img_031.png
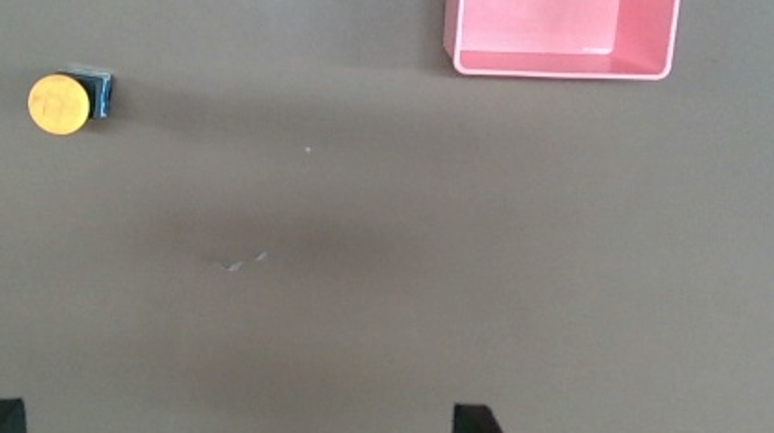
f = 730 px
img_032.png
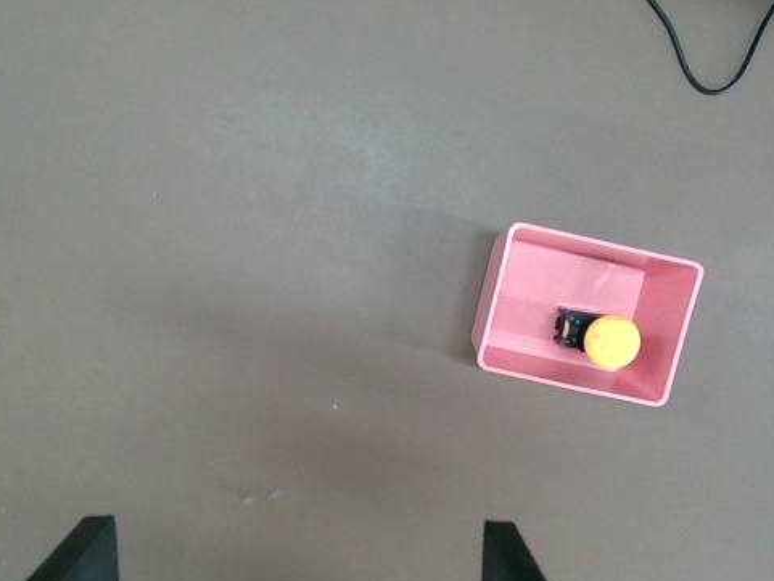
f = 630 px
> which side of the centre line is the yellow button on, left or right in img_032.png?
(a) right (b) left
a
